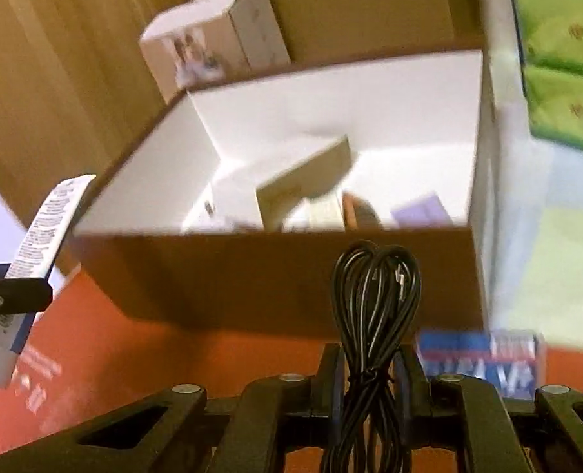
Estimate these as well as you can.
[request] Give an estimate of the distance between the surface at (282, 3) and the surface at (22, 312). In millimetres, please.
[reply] Approximately 536 millimetres.
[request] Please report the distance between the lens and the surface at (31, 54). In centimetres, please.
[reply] It's about 47.8 centimetres away.
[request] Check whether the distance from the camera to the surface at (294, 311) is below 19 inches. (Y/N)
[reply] Y
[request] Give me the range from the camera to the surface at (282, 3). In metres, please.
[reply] It's 0.607 metres away.
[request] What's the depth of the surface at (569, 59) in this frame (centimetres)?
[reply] It's roughly 34.4 centimetres from the lens.
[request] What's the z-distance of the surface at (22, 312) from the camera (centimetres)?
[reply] 22.6 centimetres, roughly.
